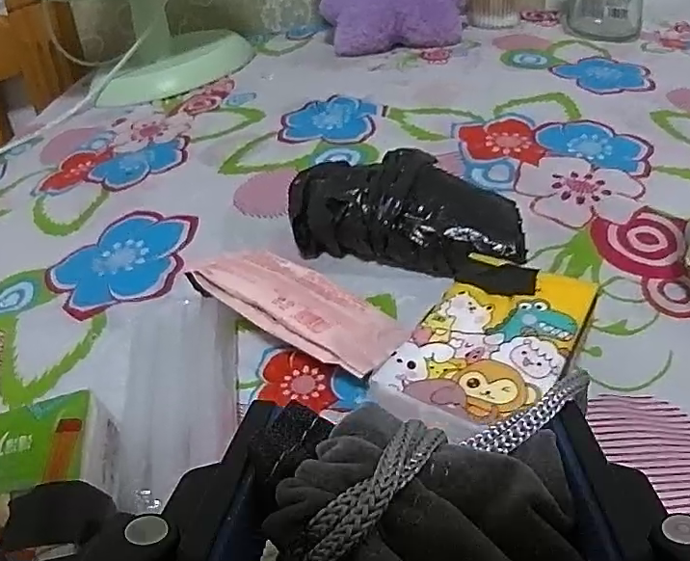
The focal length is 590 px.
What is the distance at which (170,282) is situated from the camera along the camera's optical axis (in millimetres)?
276

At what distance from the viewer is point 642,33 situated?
52.3cm

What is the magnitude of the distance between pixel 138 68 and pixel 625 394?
520mm

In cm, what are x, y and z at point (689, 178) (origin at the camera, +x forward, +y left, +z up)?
(28.6, -18.9, 5.6)

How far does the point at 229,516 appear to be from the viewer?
0.285 ft

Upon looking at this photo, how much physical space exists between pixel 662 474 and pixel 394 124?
0.28 meters

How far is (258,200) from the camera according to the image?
324 mm

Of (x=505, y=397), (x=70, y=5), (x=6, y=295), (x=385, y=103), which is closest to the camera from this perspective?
(x=505, y=397)

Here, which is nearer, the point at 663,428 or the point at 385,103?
the point at 663,428

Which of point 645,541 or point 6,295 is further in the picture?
point 6,295

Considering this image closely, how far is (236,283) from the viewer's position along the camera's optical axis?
0.23 meters

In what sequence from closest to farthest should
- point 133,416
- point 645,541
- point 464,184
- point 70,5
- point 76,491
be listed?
point 645,541 < point 76,491 < point 133,416 < point 464,184 < point 70,5

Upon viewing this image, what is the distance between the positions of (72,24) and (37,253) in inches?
18.09

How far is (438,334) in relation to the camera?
7.42 inches

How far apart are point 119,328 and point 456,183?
0.536 feet

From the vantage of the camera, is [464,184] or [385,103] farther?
[385,103]

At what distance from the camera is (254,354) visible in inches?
9.06

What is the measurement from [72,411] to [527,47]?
0.48 m

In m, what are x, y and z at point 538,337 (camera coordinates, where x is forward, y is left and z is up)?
(0.180, -0.060, -0.018)

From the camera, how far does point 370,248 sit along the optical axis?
25.8cm

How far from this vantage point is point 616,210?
27.2cm

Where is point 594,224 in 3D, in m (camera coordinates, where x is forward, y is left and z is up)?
(0.266, -0.119, 0.027)
